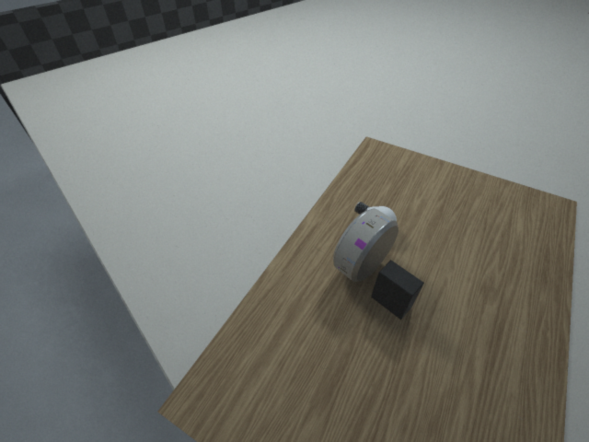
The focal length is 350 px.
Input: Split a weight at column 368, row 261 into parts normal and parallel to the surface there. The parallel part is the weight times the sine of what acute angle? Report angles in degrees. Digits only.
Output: 89
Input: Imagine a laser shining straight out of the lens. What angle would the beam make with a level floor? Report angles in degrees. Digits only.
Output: 48
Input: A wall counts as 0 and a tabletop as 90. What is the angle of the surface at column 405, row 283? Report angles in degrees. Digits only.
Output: 89
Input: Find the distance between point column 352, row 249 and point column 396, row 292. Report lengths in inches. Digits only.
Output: 2.5
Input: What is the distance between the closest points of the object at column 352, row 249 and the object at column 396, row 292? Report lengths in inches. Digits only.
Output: 0.7
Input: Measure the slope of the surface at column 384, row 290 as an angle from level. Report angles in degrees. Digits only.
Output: 90
